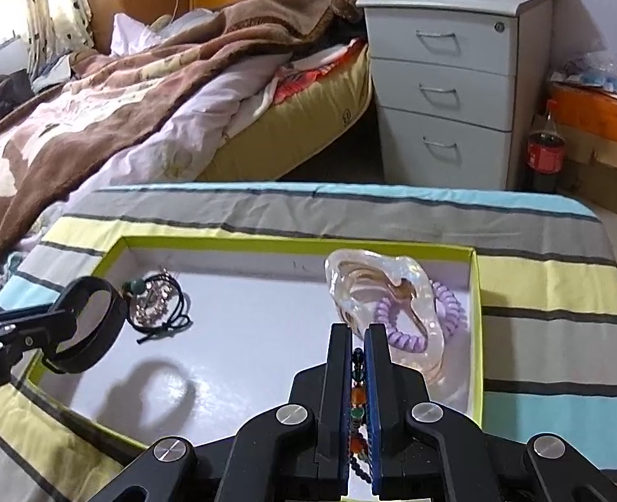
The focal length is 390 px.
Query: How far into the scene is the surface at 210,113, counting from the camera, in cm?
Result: 72.1 cm.
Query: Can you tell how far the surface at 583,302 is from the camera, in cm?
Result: 20.4 cm.
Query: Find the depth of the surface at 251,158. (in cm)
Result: 82.9 cm.
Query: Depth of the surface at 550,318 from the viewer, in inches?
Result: 8.0 in.
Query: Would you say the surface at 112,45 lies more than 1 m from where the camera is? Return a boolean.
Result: True
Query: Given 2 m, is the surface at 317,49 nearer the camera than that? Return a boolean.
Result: True
